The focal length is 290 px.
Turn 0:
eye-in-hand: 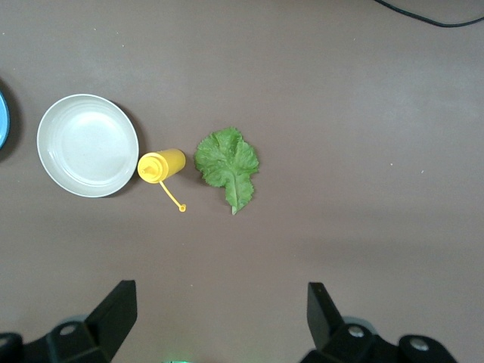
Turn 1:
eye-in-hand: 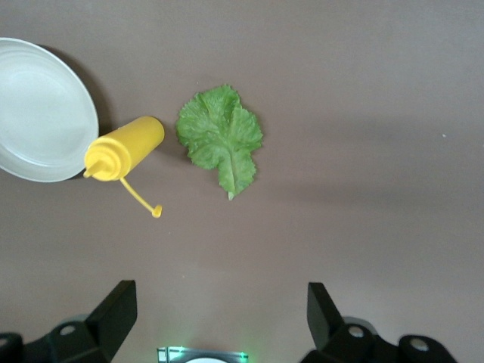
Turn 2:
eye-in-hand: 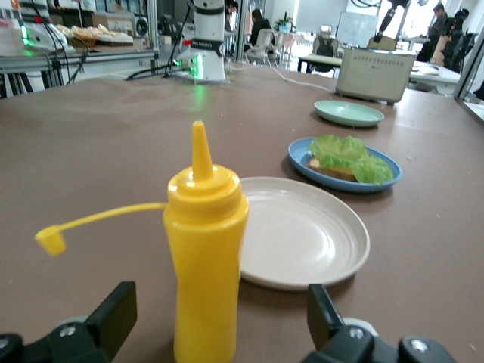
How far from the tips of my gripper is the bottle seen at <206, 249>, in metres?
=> 0.036 meters
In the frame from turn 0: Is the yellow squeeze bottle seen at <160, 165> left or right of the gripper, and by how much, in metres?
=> left: 0.111 meters
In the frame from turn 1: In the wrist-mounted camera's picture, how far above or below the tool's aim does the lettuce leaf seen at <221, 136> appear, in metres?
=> up: 0.095 meters
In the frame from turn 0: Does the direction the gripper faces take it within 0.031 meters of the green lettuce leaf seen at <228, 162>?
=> no
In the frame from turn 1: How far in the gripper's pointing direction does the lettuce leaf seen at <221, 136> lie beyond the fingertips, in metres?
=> 0.265 meters
